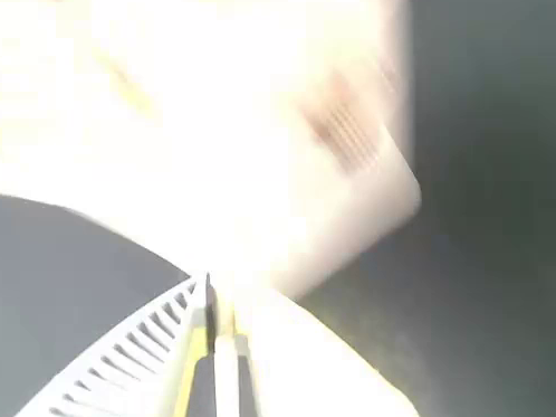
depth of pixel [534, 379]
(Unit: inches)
11.4 in
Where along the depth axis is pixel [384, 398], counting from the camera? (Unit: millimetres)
87 mm
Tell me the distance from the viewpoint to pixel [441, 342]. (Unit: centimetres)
30.8 cm
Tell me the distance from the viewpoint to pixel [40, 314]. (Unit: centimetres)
38.2 cm
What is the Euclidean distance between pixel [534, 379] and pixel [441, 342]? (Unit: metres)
0.049 m
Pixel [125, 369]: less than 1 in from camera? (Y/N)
N
